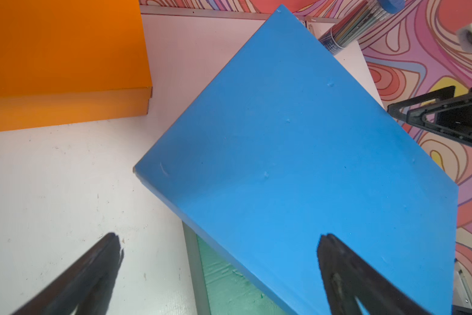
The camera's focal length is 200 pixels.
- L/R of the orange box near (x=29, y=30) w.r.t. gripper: Left
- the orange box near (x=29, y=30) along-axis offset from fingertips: 21 centimeters
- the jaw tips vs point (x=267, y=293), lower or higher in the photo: Higher
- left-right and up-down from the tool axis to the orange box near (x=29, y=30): 23 centimeters left, 8 centimeters up
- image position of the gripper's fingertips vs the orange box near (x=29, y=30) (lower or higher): Lower
